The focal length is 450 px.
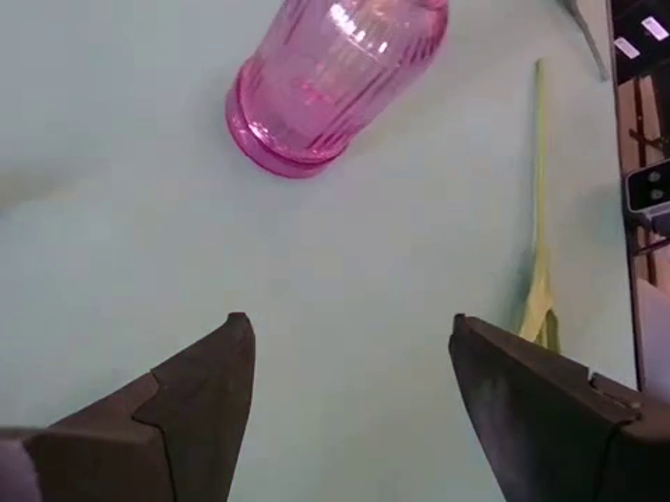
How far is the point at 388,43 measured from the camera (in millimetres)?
161

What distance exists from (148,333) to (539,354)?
142 millimetres

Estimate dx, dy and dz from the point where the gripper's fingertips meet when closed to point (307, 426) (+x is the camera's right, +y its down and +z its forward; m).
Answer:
(-0.018, 0.056, 0.085)

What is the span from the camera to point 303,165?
0.220 meters

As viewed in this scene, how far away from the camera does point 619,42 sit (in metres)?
0.714

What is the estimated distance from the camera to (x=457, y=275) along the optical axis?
0.270m

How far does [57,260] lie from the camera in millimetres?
163

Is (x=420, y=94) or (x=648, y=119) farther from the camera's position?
(x=648, y=119)

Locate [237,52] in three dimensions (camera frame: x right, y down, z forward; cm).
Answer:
(-5.1, -10.5, 23.7)

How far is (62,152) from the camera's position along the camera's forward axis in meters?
0.175

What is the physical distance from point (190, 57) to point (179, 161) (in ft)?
0.191

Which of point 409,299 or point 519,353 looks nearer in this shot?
point 519,353

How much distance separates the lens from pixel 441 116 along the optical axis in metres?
0.309

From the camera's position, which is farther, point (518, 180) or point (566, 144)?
point (566, 144)

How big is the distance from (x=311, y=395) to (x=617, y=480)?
0.153 m

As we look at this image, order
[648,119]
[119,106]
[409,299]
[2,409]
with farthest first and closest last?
[648,119] > [409,299] > [119,106] > [2,409]

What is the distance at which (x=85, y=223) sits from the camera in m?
0.172

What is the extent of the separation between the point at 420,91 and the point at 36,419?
0.277 m

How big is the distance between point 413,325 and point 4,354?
180 mm

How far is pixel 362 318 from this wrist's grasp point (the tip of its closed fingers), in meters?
0.117

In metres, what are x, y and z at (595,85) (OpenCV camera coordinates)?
(0.253, -0.161, 0.449)

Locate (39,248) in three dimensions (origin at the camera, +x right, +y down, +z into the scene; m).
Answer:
(-0.109, -0.001, 0.161)

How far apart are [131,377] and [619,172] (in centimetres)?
43.5

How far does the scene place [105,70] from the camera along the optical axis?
195 millimetres

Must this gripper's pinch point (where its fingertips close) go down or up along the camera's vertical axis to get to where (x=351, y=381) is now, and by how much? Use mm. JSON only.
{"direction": "down", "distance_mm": 41}

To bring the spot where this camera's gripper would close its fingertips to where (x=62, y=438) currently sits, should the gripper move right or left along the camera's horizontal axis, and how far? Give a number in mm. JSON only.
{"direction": "left", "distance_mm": 29}

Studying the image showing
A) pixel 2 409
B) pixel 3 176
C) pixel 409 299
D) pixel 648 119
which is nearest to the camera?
pixel 2 409
